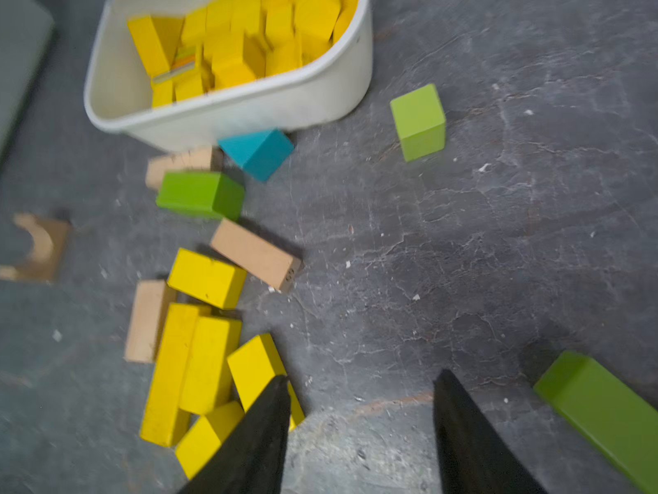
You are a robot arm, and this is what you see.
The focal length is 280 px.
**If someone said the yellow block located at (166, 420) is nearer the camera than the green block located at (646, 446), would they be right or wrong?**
wrong

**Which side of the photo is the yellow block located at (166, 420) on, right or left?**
left

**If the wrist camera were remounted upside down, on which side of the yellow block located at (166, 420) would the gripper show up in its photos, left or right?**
left

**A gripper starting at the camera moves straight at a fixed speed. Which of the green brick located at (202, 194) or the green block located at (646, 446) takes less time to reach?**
the green block

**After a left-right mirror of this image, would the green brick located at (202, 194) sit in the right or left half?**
right

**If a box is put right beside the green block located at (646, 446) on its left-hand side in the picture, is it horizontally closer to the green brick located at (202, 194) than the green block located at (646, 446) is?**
yes

